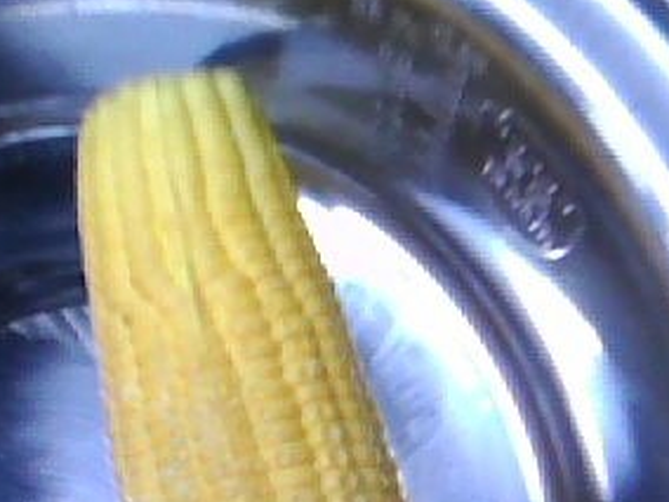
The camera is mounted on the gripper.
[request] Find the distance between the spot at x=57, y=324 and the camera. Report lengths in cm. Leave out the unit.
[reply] 25.5
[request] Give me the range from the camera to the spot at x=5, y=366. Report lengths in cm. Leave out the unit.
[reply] 25.1
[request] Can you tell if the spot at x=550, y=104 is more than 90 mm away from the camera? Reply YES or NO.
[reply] YES.
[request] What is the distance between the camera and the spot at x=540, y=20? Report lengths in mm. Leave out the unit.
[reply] 184
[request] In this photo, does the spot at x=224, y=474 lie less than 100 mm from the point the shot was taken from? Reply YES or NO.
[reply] NO.
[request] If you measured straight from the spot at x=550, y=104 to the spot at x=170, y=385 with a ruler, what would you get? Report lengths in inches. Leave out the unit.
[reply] 3.0
